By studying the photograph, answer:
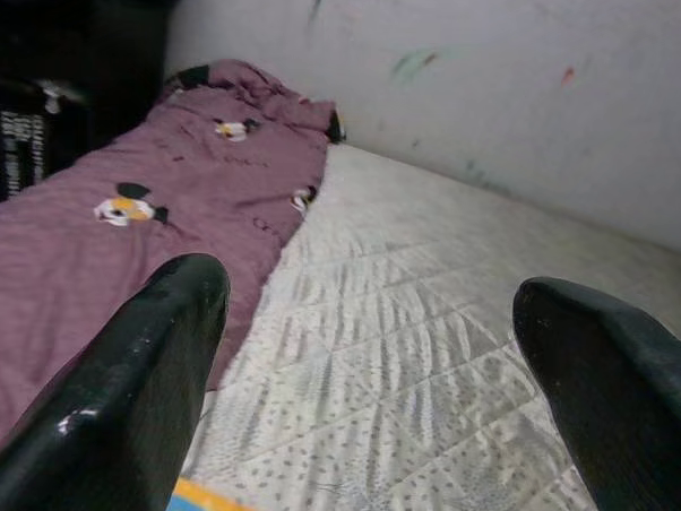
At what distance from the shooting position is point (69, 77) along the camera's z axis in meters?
1.051

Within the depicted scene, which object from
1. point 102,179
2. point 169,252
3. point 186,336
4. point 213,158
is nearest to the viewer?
point 186,336

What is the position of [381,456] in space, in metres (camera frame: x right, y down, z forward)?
(0.046, 0.225, 0.510)

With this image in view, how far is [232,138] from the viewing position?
1.070m

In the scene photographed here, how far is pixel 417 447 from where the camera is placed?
0.533 meters

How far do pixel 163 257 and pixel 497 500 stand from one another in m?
0.530

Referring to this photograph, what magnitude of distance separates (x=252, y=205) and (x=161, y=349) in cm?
80.1

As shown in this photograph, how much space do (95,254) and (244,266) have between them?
0.202 meters

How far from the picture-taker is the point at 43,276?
1.868ft

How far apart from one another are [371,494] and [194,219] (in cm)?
48.9

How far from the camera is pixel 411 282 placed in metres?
0.834

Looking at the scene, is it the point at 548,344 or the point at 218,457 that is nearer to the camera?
the point at 548,344

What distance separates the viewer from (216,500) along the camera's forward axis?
1.323 feet

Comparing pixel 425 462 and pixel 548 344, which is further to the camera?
pixel 425 462

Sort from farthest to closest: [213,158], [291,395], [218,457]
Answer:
[213,158] > [291,395] > [218,457]

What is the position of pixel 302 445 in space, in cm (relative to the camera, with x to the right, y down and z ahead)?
(-4.1, 20.6, 49.5)

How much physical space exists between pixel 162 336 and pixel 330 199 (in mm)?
975

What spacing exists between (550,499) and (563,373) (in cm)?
54.9

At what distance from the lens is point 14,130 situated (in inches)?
43.65

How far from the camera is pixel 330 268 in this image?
2.616ft

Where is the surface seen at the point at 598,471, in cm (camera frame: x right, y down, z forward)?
(4.1, 3.5, 7.2)

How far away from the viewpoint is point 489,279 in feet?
3.056

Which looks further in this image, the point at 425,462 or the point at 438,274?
the point at 438,274
